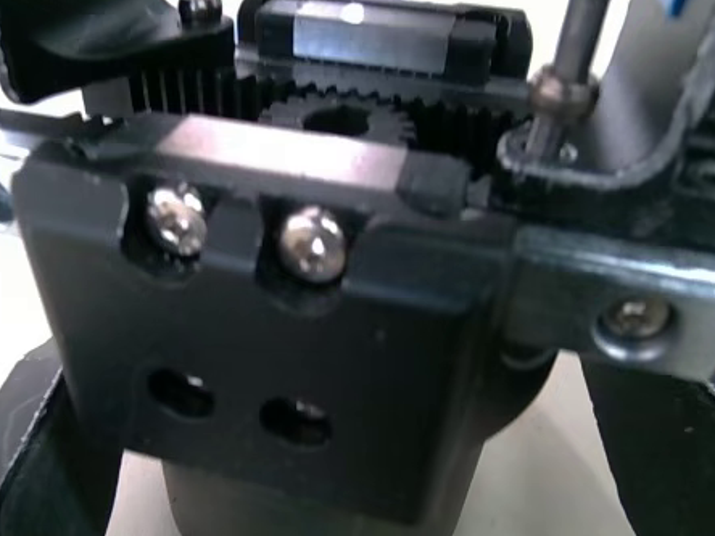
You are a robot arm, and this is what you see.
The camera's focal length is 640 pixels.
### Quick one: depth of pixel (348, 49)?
7.6 centimeters.

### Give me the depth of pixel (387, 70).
7.5 centimeters.

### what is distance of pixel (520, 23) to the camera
7.4 centimeters.

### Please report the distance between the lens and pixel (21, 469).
5.9 centimeters.

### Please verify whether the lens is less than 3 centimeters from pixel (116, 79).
No.

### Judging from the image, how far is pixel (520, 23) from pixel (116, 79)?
4.6 centimeters.

